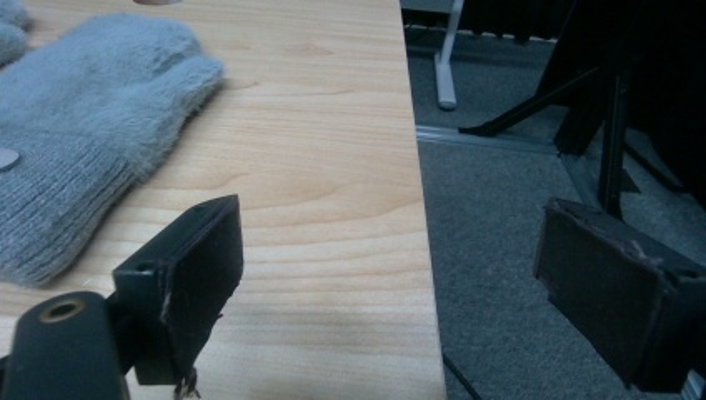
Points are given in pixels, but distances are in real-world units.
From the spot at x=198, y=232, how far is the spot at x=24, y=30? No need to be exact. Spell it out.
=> thirty-five centimetres
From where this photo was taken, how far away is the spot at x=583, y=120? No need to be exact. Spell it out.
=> one hundred ten centimetres
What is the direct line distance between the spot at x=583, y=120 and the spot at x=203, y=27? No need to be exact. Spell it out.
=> one hundred fifteen centimetres
